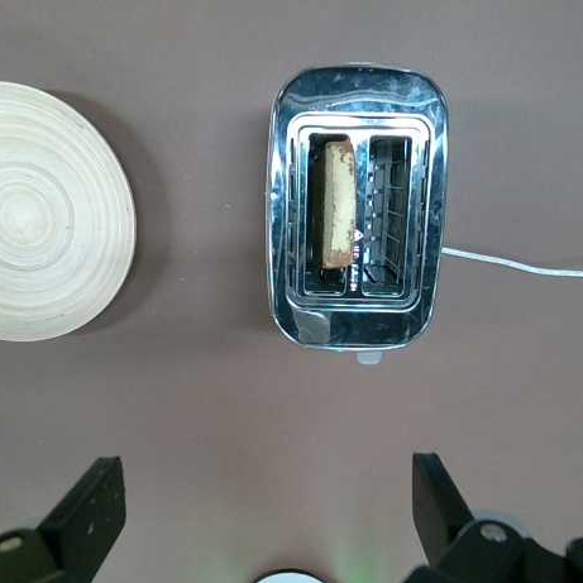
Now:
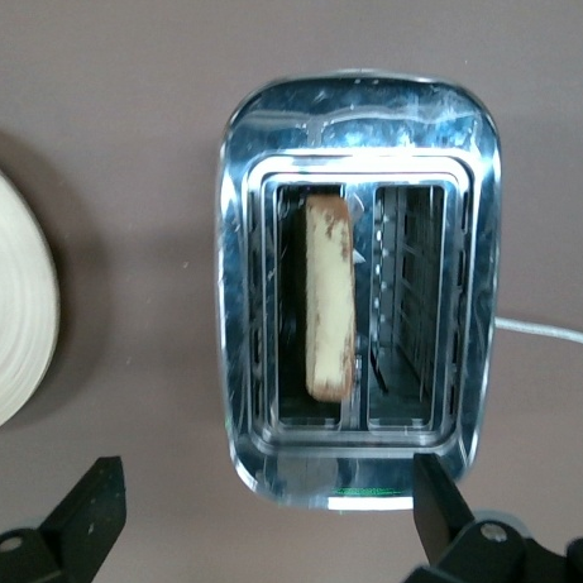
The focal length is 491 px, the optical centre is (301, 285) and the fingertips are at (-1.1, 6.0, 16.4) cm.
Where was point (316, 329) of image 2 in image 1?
[333, 214]
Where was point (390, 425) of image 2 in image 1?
[376, 294]
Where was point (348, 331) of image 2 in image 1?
[352, 216]
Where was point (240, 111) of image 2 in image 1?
[287, 87]
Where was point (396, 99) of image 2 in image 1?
[383, 81]
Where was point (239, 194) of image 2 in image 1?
[284, 138]
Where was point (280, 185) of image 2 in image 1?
[310, 133]
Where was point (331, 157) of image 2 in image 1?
[343, 117]
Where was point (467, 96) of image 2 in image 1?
[427, 80]
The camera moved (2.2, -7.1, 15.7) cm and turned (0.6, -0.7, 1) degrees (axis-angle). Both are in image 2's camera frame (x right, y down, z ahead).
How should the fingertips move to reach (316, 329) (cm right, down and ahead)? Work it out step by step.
In image 1: (333, 214)
Lens distortion: small
Corrected for the turn = (333, 214) rotated by (-0.6, 0.7, -1) degrees = (338, 219)
Shift in y = 219 − 329 = -110 px
Pixels from centre = 219 − 285 = -66 px
Depth = (focal length × move down − pixels from centre × move ahead) ÷ shift = (491 × (-7.1) − (-66) × 15.7) ÷ (-110) = (-3486.1 − (-1036.2)) ÷ (-110) = -2449.9 ÷ (-110) = 22.3 cm
Right of the camera = (x − centre x) × depth ÷ focal length = (316 − 301) × 22.3 ÷ 491 = 0.7 cm
Down from the camera = (y − centre y) × depth ÷ focal length = (329 − 285) × 22.3 ÷ 491 = 2.0 cm
Offset = (right, down, depth) − fingertips = (0.7, 2.0, 22.3) − (-1.1, 6.0, 16.4) = (1.8, -4.0, 5.9) cm
Between the fingers? no
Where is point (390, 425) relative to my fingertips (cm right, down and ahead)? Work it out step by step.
In image 1: (376, 294)
Lens distortion: small
Corrected for the turn = (376, 294) rotated by (-0.6, 0.7, -1) degrees = (382, 298)
Shift in y = 298 − 425 = -127 px
Pixels from centre = 298 − 285 = 13 px
Depth = (focal length × move down − pixels from centre × move ahead) ÷ shift = (491 × (-7.1) − 13 × 15.7) ÷ (-127) = (-3486.1 − 204.1) ÷ (-127) = -3690.2 ÷ (-127) = 29.1 cm
Right of the camera = (x − centre x) × depth ÷ focal length = (390 − 301) × 29.1 ÷ 491 = 5.3 cm
Down from the camera = (y − centre y) × depth ÷ focal length = (425 − 285) × 29.1 ÷ 491 = 8.3 cm
Offset = (right, down, depth) − fingertips = (5.3, 8.3, 29.1) − (-1.1, 6.0, 16.4) = (6.4, 2.3, 12.7) cm
Between the fingers? no
